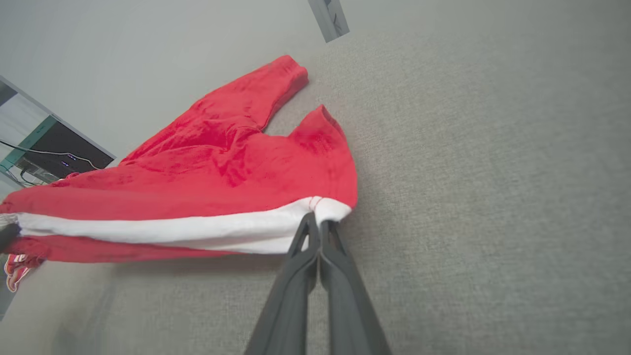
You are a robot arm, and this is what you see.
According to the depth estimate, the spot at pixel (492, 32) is 22 cm from the camera.
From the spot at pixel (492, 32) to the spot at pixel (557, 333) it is 25 cm.
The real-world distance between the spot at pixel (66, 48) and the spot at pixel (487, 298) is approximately 106 cm.
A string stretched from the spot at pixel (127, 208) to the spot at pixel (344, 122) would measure 19 cm.
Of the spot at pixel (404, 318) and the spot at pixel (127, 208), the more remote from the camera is the spot at pixel (127, 208).
